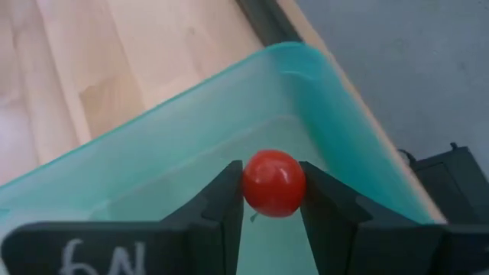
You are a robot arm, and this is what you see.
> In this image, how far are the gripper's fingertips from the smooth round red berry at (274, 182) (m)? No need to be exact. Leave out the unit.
0.02
